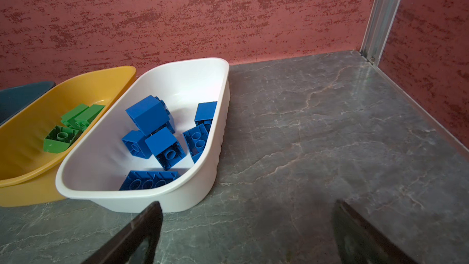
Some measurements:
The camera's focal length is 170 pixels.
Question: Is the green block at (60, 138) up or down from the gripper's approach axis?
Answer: Down.

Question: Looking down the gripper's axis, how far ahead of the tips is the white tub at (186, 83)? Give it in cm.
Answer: About 27.8cm.

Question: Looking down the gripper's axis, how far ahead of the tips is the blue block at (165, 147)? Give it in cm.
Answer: About 11.6cm.

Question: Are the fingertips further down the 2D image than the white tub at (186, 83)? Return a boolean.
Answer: True.

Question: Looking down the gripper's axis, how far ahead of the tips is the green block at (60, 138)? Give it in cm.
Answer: About 18.1cm.

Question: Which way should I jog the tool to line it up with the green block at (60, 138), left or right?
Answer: Left.

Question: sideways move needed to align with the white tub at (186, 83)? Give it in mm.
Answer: 113mm to the left.

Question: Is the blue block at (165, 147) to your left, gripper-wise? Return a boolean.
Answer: True

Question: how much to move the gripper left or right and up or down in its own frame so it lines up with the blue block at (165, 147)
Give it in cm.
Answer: 9.6cm to the left, 4.8cm down.

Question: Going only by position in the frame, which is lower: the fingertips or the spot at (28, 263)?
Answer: The spot at (28, 263).

